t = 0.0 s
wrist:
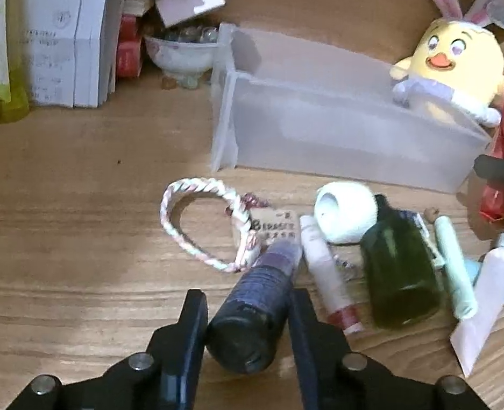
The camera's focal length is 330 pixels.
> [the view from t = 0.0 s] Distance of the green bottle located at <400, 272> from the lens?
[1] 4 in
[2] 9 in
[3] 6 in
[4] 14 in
[3] 6 in
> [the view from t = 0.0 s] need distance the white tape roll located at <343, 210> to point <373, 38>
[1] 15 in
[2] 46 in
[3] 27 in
[1] 15 in
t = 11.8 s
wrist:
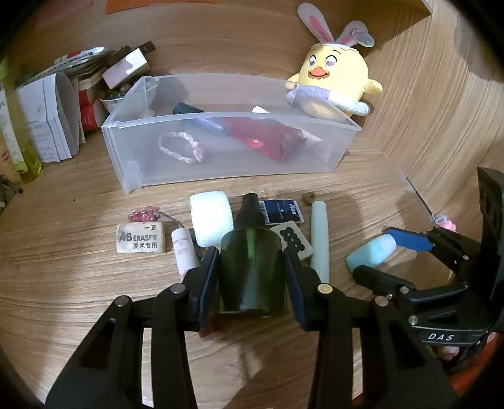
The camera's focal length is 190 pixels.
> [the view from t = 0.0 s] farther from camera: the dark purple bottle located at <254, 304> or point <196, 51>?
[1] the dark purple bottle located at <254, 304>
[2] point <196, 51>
[2] point <196, 51>
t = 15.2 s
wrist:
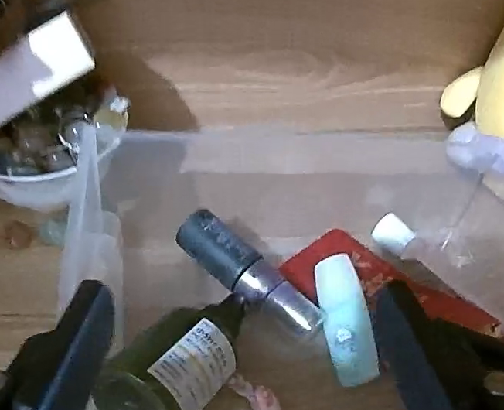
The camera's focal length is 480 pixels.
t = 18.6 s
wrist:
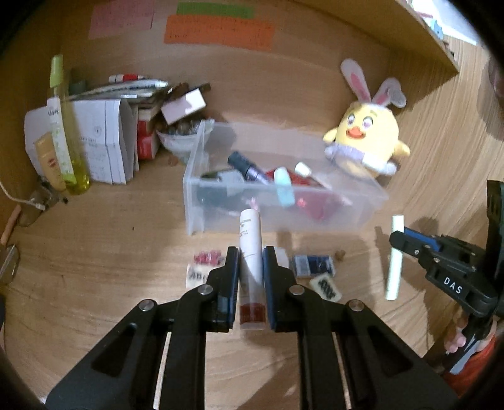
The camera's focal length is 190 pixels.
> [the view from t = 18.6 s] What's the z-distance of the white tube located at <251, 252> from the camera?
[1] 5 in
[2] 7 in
[1] 5 in
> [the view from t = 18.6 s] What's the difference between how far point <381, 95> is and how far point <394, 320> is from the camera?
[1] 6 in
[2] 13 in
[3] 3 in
[1] 6 in
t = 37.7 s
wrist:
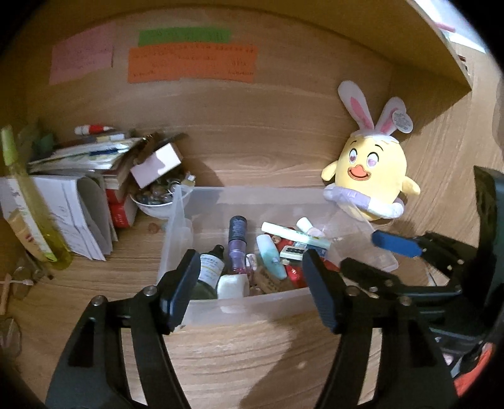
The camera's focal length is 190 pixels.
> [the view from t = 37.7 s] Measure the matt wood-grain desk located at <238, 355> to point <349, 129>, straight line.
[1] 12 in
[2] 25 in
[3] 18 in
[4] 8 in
[3] 18 in
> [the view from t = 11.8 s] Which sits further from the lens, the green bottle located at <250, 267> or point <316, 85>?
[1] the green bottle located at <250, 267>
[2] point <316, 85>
[2] point <316, 85>
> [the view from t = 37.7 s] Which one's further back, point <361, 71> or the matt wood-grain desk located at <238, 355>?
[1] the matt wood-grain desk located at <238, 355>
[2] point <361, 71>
[2] point <361, 71>
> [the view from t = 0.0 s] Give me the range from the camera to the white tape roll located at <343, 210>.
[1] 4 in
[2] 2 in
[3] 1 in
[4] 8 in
[4] 8 in
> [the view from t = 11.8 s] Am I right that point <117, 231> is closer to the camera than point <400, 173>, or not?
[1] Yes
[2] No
[1] Yes
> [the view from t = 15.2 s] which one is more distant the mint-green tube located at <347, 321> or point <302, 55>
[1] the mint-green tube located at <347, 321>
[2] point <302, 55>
[2] point <302, 55>
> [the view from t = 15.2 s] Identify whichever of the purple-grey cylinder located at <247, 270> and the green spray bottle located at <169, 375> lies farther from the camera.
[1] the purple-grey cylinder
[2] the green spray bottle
[1] the purple-grey cylinder
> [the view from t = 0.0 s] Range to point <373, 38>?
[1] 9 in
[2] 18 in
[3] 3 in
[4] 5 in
[2] 18 in
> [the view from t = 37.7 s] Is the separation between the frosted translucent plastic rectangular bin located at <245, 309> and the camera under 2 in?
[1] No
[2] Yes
[1] No
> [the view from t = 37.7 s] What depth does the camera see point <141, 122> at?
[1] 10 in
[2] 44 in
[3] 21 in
[1] 10 in
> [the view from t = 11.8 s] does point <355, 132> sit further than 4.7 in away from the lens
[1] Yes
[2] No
[1] Yes
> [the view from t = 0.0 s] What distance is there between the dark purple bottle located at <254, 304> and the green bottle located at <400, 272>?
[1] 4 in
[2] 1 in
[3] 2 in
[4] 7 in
[1] 4 in
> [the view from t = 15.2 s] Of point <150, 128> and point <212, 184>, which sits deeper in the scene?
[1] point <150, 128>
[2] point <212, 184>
[1] point <150, 128>
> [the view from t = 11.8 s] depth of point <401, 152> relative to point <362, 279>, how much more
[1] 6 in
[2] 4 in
[1] 6 in
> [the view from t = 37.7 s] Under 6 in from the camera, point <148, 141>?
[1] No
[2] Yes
[1] No
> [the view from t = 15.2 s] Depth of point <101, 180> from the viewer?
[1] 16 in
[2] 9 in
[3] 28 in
[2] 9 in
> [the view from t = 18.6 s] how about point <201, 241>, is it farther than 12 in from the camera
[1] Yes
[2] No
[2] No
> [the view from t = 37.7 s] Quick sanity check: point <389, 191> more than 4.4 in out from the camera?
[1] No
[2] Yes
[2] Yes
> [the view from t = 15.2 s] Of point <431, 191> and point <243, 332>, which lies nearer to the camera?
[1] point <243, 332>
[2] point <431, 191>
[1] point <243, 332>
